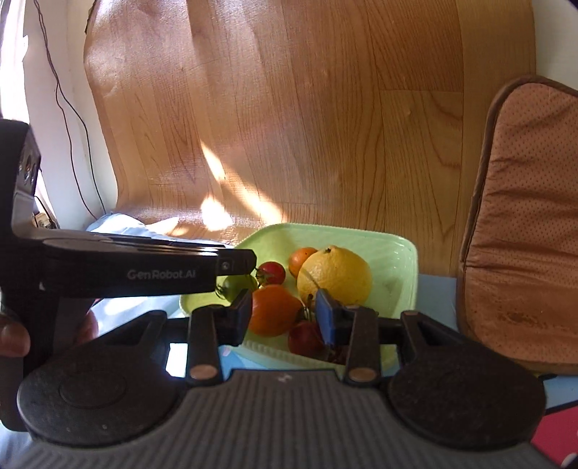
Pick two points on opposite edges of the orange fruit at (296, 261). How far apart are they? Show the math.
Actual size ≈ 3.2 cm
Edge pixels: (289, 271), (308, 247)
Size in the image = sqrt((308 - 289)^2 + (271 - 247)^2) = 31 px
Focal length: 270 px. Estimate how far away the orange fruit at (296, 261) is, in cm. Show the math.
Depth = focal length * actual size / size in the image = 270 * 3.2 / 31 = 27.9 cm
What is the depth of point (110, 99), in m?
0.432
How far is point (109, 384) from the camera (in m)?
0.045
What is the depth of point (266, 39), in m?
0.253
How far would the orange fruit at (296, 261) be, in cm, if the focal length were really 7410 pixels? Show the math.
Depth = focal length * actual size / size in the image = 7410 * 3.2 / 31 = 764.9 cm
